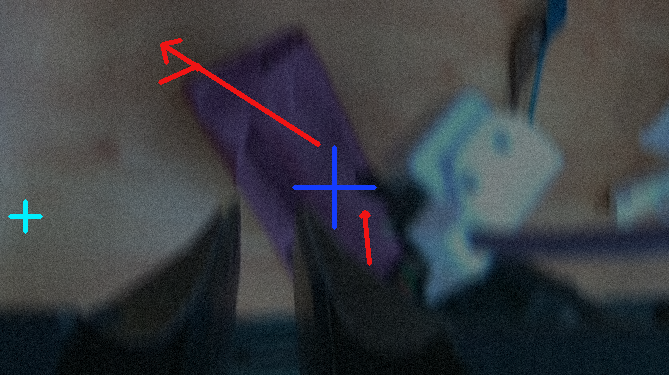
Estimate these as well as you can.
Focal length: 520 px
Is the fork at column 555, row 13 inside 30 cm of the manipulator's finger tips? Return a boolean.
false
